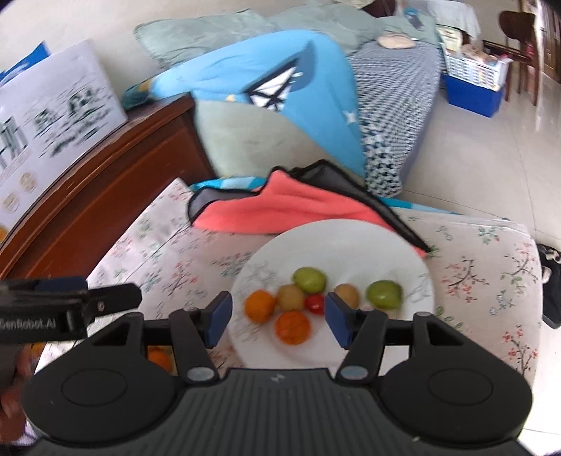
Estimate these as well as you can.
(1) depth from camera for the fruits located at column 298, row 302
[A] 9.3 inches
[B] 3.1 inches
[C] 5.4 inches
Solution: [A] 9.3 inches
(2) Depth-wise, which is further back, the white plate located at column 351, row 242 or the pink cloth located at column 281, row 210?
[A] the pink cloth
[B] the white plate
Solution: [A] the pink cloth
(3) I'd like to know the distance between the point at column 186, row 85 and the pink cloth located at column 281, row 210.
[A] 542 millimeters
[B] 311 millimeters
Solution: [B] 311 millimeters
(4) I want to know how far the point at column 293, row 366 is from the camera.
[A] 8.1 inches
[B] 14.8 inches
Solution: [A] 8.1 inches
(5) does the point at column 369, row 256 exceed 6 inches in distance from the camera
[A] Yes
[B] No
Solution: [A] Yes
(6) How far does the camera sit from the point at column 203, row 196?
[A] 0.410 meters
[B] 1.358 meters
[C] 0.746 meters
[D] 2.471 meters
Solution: [A] 0.410 meters
